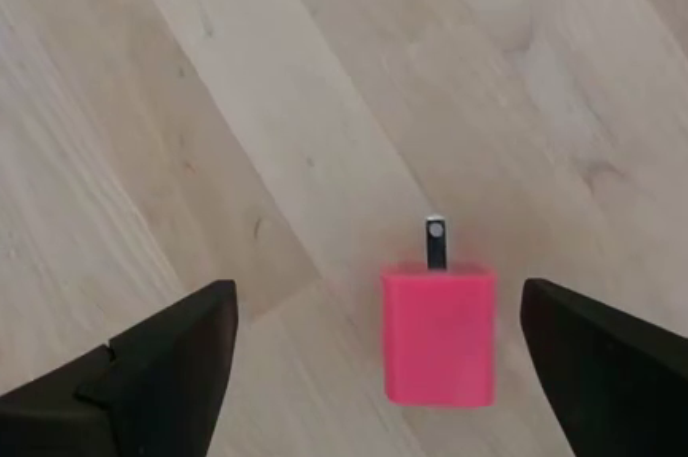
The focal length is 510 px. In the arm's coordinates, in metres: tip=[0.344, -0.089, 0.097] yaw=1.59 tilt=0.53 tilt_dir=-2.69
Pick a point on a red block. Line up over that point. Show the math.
Red block: pixel (439, 338)
Going straight down, the gripper lands at: (397, 291)
Error right in the image ~ 0.012 m
Error up in the image ~ -0.013 m
Image right, in the arm's axes = (cos(yaw), sin(yaw)) = (cos(1.59), sin(1.59)) = (-0.019, 1.000)
Image up, in the arm's axes = (-sin(yaw), cos(yaw)) = (-1.000, -0.019)
Move = error right * image right + error up * image up = 0.012 * (-0.019, 1.000) + (-0.013) * (-1.000, -0.019) = (0.013, 0.012) m
New position = tip + move = (0.344, -0.089) + (0.013, 0.012) = (0.357, -0.077) m
Distance to move = sqrt(0.013**2 + 0.012**2) = 0.018 m
Lined up before the move (within 0.02 m)? 0.018 < 0.02, so yes
